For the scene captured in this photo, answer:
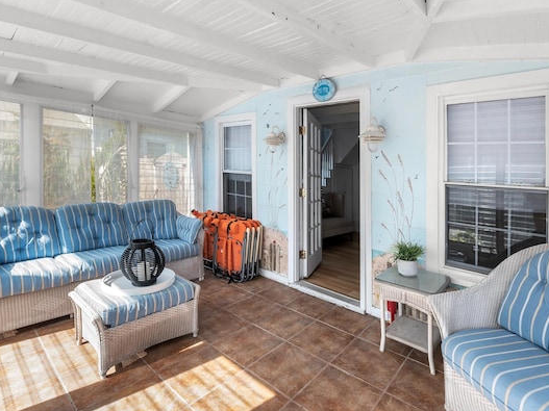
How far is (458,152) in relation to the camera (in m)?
2.51

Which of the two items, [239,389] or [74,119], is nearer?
[239,389]

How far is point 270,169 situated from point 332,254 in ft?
6.59

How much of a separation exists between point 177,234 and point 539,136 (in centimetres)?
399

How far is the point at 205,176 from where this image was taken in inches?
210

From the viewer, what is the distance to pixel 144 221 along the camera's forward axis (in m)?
4.12

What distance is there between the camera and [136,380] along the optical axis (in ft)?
7.04

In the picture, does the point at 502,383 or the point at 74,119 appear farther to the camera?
the point at 74,119

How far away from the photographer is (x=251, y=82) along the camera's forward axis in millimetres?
3750

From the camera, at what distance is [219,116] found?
493 cm

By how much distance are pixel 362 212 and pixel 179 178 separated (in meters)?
3.22

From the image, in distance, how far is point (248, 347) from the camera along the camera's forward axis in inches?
99.0

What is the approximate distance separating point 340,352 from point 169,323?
1.40 m

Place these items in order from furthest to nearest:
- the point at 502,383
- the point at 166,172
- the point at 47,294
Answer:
the point at 166,172 → the point at 47,294 → the point at 502,383

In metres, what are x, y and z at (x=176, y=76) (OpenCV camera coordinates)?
(-1.14, -1.53, 3.73)

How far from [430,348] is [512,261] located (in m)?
0.82

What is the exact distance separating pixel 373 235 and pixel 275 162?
1.64 metres

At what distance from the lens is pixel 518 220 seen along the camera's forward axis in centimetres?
226

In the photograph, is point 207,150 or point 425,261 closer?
point 425,261

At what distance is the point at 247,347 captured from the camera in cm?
251

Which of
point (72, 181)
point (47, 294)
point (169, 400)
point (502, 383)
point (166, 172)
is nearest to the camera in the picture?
point (502, 383)

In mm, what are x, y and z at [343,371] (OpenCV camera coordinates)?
(501, 1203, 2168)

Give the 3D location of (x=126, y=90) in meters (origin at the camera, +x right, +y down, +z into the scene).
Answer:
(-1.95, -1.53, 4.24)
